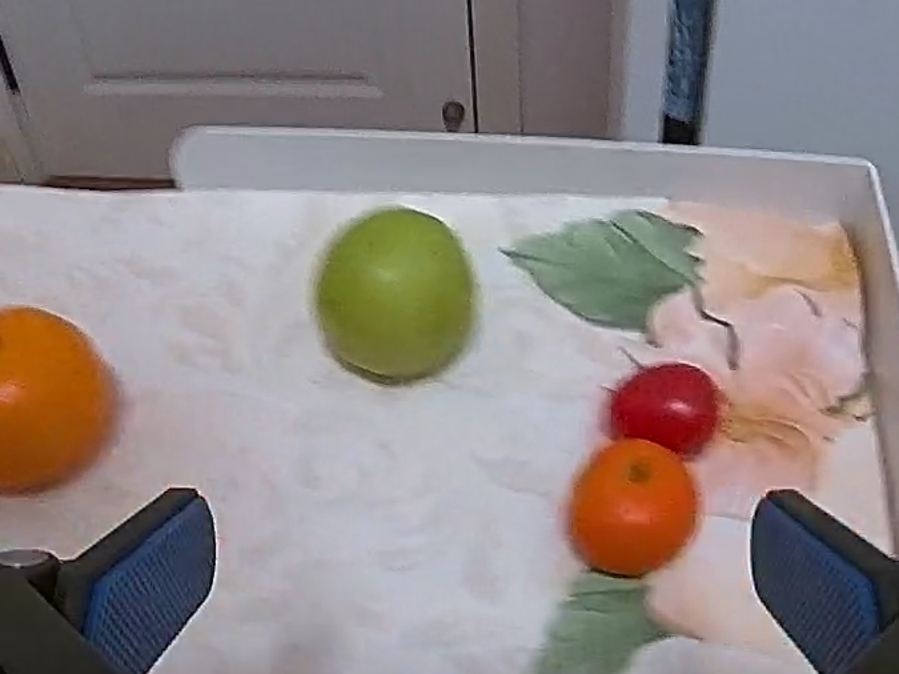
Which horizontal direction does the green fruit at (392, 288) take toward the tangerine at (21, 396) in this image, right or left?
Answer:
left
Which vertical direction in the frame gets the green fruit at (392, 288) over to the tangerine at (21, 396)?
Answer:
down
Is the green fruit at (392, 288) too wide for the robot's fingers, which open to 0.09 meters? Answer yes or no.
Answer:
No.
